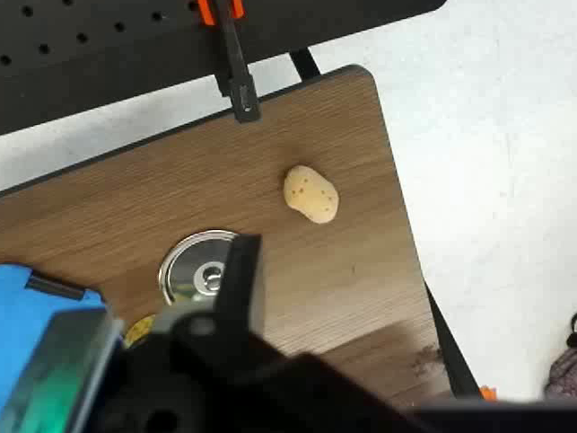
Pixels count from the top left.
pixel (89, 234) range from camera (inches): 23.0
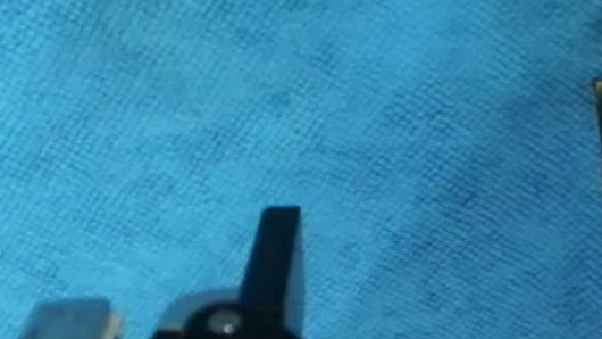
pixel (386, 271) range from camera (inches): 8.7
